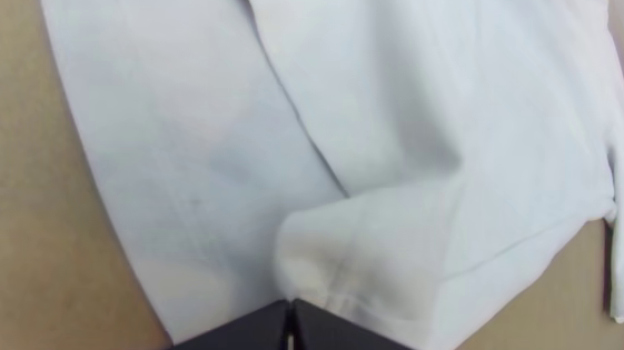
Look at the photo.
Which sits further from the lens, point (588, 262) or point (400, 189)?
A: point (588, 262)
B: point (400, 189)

A: point (588, 262)

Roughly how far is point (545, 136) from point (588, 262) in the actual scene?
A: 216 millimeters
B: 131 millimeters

B: 131 millimeters

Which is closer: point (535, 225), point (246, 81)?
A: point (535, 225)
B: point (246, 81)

B: point (246, 81)

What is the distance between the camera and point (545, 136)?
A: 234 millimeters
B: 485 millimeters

A: 234 millimeters

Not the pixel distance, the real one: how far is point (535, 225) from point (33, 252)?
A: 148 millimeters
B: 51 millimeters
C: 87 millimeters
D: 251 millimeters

D: 251 millimeters

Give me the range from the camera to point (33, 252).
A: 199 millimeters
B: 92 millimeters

B: 92 millimeters

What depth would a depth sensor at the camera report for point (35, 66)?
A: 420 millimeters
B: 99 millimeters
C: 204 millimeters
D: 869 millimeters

B: 99 millimeters

